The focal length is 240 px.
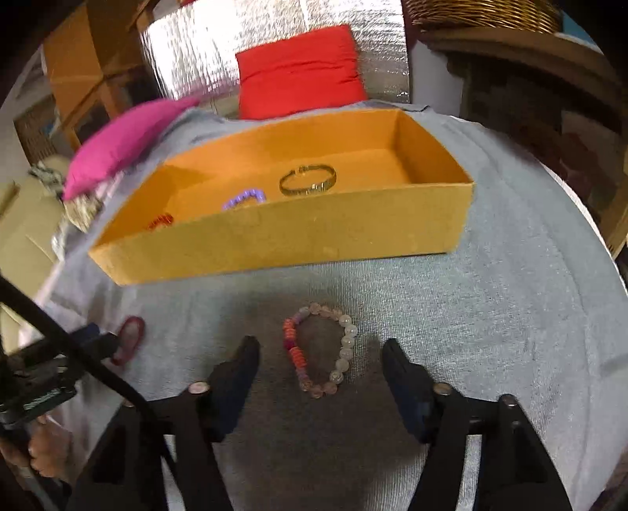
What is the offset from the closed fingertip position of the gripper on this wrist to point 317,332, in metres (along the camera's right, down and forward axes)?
(-0.001, -0.002, 0.022)

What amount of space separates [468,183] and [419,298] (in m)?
0.083

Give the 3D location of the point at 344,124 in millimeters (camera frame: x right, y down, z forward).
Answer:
(34, -194, 262)

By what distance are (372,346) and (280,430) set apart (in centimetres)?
7.4

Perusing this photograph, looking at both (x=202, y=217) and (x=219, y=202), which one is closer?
(x=202, y=217)

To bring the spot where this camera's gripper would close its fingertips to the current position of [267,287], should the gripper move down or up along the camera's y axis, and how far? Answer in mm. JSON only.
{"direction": "up", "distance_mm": 29}

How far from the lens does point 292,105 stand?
564mm

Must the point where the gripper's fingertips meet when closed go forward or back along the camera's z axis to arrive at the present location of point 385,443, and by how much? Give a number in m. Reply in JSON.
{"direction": "back", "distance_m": 0.026}

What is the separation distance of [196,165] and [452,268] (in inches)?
14.16

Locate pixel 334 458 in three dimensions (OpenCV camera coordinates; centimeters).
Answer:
(0.9, 9.7, 10.3)

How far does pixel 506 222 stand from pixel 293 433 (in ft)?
0.819

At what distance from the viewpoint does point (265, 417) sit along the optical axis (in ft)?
0.401

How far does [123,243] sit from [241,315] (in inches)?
5.32

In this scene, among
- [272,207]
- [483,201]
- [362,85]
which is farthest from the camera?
[362,85]

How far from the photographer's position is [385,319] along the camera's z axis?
0.149 metres

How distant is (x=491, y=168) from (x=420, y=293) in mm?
228

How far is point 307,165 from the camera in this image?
268 mm

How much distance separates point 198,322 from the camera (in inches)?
6.70

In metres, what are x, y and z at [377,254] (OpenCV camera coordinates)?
(0.043, -0.016, 0.172)

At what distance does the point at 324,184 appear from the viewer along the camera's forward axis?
234mm

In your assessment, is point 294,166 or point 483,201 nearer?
point 483,201

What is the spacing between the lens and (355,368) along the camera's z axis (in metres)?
0.133

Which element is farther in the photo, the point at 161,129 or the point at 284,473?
the point at 161,129

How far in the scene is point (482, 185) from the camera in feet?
0.695

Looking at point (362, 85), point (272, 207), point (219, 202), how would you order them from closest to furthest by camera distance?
point (272, 207) → point (219, 202) → point (362, 85)

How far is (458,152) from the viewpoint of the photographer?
25.9 centimetres

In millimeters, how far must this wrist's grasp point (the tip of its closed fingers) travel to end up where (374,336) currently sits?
36
